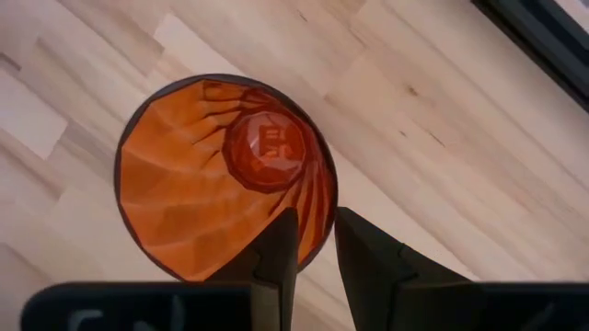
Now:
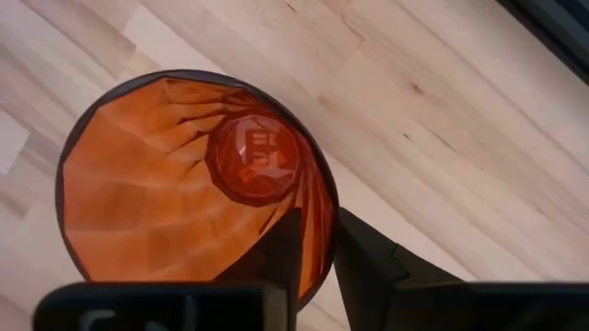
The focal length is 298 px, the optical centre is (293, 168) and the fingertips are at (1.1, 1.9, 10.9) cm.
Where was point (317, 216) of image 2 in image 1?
[319, 203]
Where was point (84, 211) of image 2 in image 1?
[134, 188]
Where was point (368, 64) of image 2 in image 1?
[370, 68]
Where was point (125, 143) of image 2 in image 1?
[165, 134]
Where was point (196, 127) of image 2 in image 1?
[217, 121]
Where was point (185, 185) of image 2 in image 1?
[206, 172]
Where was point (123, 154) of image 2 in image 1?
[162, 142]
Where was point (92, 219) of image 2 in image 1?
[139, 194]
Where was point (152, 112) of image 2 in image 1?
[186, 108]
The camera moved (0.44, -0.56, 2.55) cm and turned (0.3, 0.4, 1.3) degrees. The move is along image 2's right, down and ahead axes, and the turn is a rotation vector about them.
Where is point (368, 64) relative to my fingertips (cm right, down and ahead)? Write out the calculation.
In image 1: (370, 68)
Lens distortion: small
Without the rotation = (370, 68) rotated by (-0.3, -0.4, -1.3) degrees = (365, 68)
Shift in y = 68 - 64 = 4 px, too small to triangulate
Depth by eye ≈ 18.9 cm
Right of the camera = (x - centre x) × depth / focal length = (368 - 293) × 18.9 / 298 = 4.8 cm
Down from the camera = (y - centre y) × depth / focal length = (64 - 168) × 18.9 / 298 = -6.6 cm
Offset = (right, down, depth) - fingertips = (4.8, -6.6, 18.9) - (1.1, 1.9, 10.9) = (3.7, -8.5, 8.0) cm
Between the fingers? no
